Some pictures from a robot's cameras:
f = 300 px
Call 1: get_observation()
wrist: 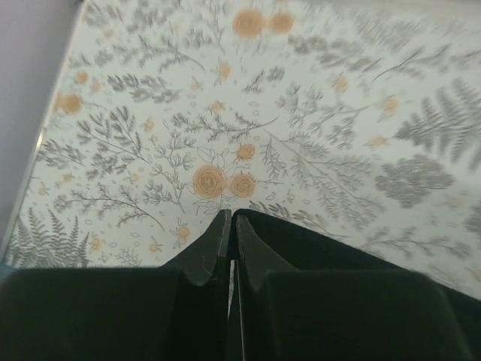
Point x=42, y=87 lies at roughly four hundred twenty-one millimetres from the camera.
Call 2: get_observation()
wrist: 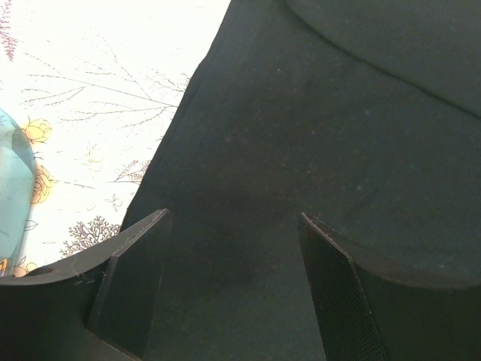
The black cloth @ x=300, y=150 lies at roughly two hundred ten millimetres from the camera.
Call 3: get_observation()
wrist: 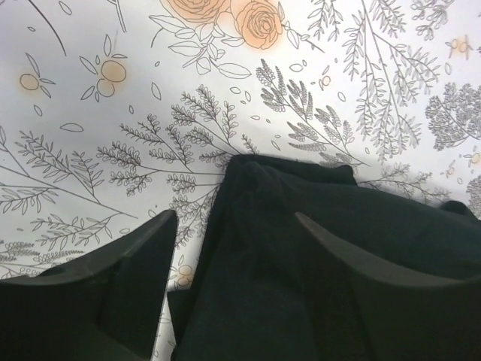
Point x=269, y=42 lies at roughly one hundred seventy-seven millimetres from the camera.
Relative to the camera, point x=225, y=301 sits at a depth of two hundred eleven millimetres.
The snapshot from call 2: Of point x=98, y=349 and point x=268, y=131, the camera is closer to point x=98, y=349.
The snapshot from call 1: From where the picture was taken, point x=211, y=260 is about eighty-six millimetres away.
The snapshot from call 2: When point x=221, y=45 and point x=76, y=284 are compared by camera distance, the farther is point x=221, y=45.
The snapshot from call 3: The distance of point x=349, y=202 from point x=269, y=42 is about one hundred nineteen millimetres.
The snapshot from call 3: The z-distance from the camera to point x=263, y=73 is one hundred eighty-one millimetres.
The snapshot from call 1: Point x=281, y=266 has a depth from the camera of eighty-two millimetres.
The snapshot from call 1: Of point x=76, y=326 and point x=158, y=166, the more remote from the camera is point x=158, y=166.
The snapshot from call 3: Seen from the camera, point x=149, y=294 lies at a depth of one hundred nine millimetres.
